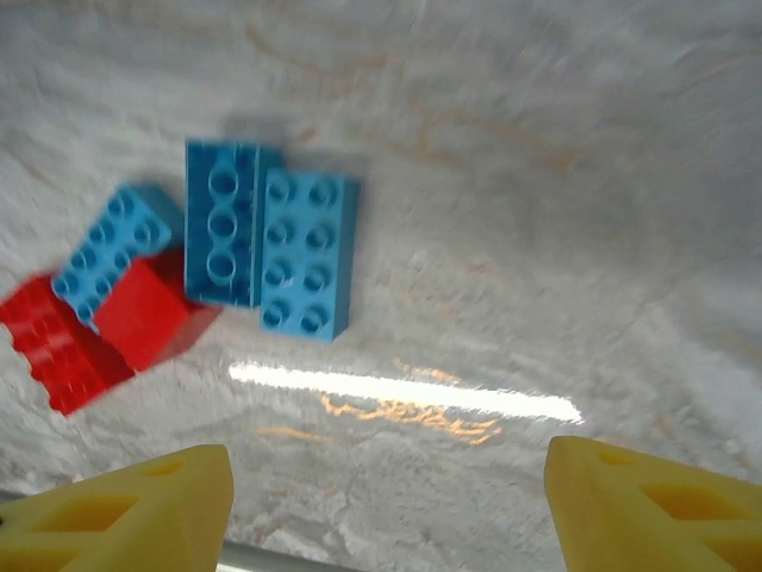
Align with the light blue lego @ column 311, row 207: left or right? Left
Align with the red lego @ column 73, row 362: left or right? Left
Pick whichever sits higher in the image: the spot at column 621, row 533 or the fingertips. The fingertips
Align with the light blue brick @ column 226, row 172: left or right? Left
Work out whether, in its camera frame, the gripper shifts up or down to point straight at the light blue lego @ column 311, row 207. Up
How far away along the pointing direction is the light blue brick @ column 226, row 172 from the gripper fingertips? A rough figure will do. 0.11m
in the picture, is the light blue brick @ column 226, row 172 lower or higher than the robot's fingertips Higher
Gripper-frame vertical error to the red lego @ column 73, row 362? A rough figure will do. Down 0.05m
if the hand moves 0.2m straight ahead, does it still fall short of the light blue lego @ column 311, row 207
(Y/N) N
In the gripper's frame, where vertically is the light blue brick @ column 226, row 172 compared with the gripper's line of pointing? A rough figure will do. Up 0.04m
